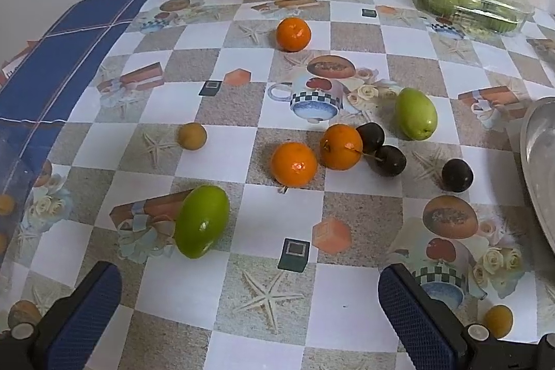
[request] Quick check: width of the smooth green oblong fruit at pixel (205, 210), in centimeters? Don't use digits.
[reply] three centimetres
[request] Please, the length of the smooth green oblong fruit at pixel (205, 210), in centimeters? Don't use digits.
[reply] six centimetres
